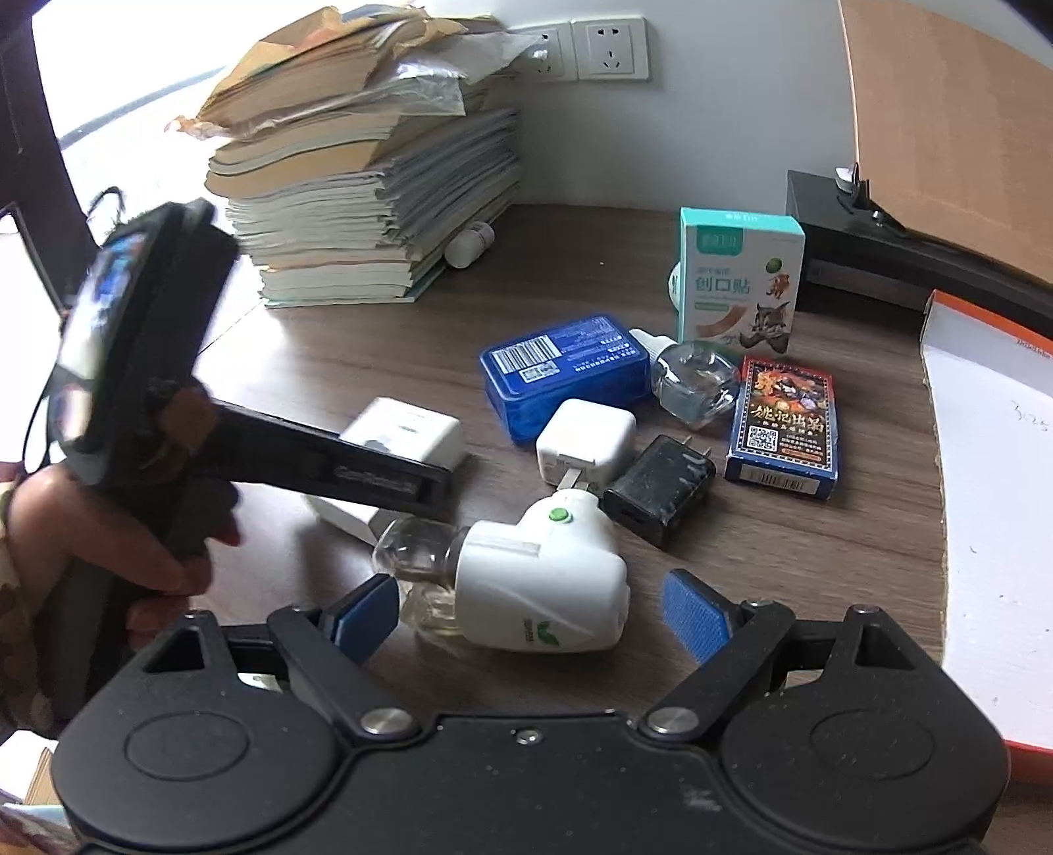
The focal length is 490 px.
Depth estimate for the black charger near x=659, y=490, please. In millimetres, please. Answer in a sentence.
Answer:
Along the camera's viewing axis, the black charger near x=659, y=490 is 210 millimetres out.
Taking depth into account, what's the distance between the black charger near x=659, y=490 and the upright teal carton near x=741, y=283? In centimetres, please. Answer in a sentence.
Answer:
Going straight from the black charger near x=659, y=490 to the upright teal carton near x=741, y=283 covers 12.8 centimetres.
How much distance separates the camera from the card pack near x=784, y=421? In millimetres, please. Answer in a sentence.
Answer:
The card pack near x=784, y=421 sits 231 millimetres from the camera.
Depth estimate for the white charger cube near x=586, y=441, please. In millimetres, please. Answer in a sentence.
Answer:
The white charger cube near x=586, y=441 is at a depth of 228 millimetres.
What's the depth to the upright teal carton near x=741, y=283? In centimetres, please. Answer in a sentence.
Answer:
In this image, the depth of the upright teal carton near x=741, y=283 is roughly 23.7 centimetres.
